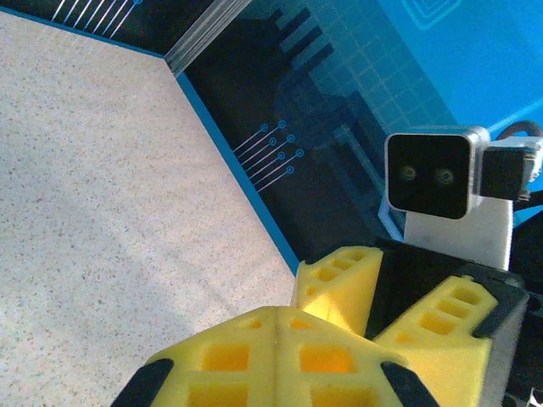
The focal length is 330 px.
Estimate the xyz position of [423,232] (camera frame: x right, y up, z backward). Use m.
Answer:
(0.081, -0.016, -0.174)

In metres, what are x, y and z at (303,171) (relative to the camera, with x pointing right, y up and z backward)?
(0.069, 0.067, -0.713)

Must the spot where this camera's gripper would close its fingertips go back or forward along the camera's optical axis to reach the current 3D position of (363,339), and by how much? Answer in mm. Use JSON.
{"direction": "back", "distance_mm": 22}

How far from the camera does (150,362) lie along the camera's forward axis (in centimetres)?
6.2

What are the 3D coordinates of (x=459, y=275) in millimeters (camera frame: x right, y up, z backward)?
(79, -30, -138)

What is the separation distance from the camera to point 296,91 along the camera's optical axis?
27.07 inches

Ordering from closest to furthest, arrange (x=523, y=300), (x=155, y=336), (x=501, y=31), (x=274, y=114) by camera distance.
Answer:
(x=523, y=300) → (x=155, y=336) → (x=501, y=31) → (x=274, y=114)

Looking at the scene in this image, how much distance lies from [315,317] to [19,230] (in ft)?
1.17

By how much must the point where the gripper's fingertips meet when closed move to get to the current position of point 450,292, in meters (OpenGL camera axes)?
(0.068, 0.000, -0.033)

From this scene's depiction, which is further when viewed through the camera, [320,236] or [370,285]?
[320,236]

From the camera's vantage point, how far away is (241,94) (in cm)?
74.1

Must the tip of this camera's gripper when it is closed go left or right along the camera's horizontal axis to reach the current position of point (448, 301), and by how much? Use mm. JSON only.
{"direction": "right", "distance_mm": 63}

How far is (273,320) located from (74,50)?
0.60 m

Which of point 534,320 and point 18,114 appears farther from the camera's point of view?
point 18,114

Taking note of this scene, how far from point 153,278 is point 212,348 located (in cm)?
38.0

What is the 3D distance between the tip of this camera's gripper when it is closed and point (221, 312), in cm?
41.4

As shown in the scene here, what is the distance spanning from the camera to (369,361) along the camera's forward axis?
0.06 meters

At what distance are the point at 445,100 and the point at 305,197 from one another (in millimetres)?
322

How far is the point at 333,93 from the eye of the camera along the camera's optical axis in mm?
658

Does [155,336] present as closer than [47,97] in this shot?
Yes

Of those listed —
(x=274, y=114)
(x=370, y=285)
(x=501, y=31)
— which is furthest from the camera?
(x=274, y=114)

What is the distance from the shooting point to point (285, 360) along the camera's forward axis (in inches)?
2.48

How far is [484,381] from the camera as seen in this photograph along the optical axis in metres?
0.10

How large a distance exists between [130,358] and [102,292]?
0.08m

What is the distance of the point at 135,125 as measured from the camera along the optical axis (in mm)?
540

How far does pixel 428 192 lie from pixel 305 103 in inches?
22.05

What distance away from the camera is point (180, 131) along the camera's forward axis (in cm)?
63.2
